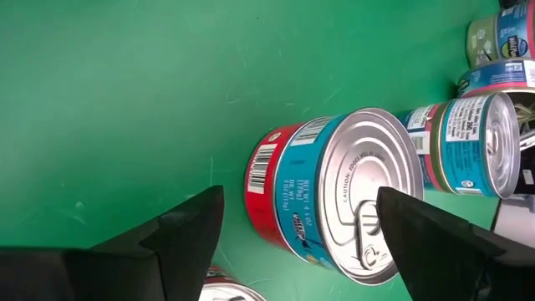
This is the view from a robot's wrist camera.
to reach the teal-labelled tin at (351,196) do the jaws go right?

Yes.

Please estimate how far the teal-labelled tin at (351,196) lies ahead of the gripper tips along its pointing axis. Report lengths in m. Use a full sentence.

To be level with the teal-labelled tin at (351,196), the gripper must still advance 0.014 meters.

